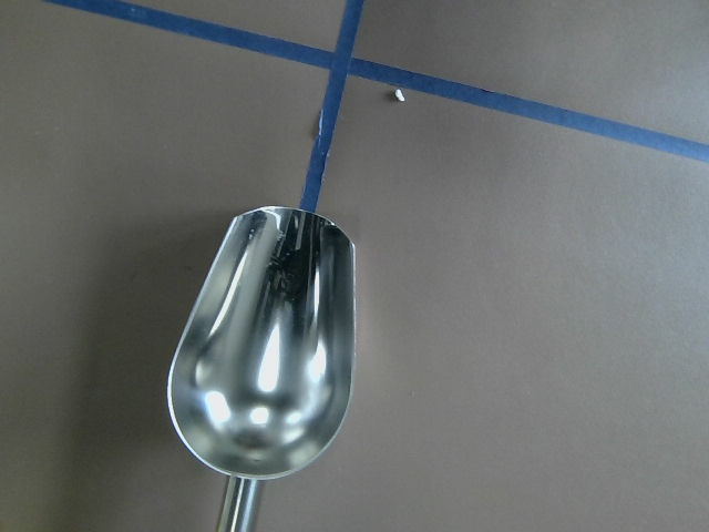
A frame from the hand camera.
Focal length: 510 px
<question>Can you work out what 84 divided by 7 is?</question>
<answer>12</answer>
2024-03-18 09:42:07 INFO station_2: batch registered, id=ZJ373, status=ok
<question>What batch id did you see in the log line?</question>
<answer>ZJ373</answer>
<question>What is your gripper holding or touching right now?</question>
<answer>Can't tell; no gripper is in view</answer>
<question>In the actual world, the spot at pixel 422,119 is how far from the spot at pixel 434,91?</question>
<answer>around 18 mm</answer>
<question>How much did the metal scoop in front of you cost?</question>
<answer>I can't tell its price from a photo.</answer>
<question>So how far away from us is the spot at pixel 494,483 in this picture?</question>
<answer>around 329 mm</answer>
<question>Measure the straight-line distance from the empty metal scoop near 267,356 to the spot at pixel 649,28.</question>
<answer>around 301 mm</answer>
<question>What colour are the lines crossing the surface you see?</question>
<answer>Blue</answer>
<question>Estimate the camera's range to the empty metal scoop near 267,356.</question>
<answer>around 290 mm</answer>
